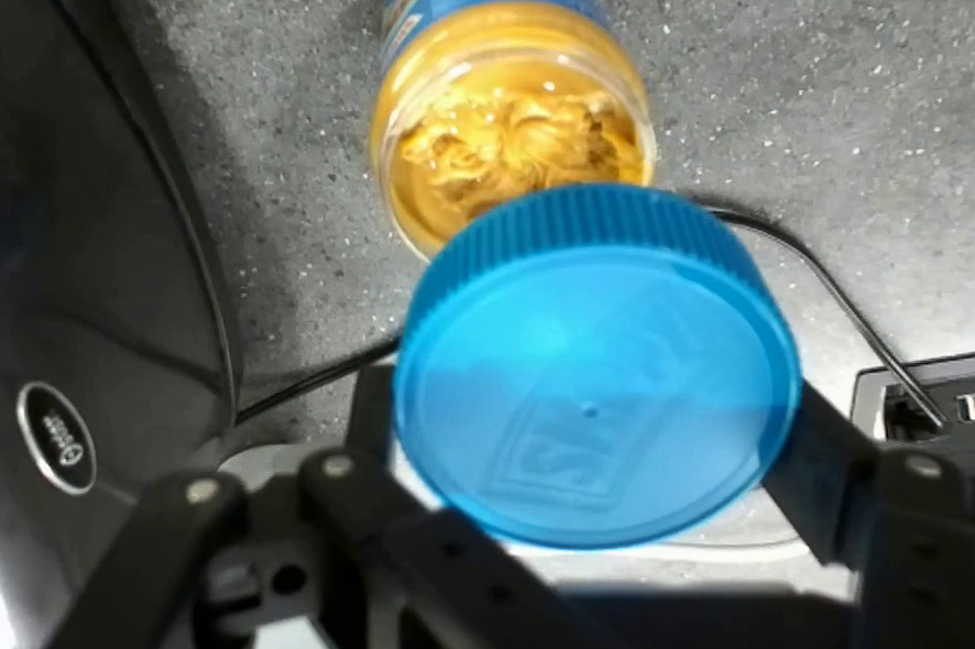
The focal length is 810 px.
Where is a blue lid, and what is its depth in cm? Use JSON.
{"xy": [598, 372], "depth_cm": 14.1}
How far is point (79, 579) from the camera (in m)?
0.241
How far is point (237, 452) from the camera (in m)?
0.440
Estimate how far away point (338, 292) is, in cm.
37.6
